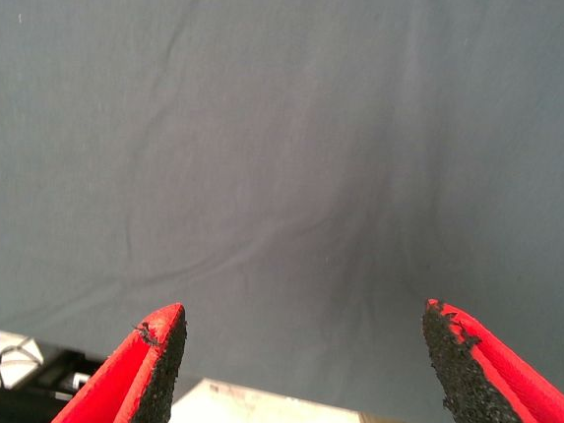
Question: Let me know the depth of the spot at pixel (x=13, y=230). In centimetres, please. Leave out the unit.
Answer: 24.6

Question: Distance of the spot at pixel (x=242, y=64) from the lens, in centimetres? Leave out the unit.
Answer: 21.7

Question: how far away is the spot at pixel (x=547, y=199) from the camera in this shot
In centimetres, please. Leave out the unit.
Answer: 24.4

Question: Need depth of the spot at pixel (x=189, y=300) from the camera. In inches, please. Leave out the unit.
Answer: 10.4

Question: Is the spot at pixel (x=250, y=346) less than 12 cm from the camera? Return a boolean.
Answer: False

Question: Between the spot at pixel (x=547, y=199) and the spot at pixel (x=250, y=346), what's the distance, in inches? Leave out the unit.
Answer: 8.8

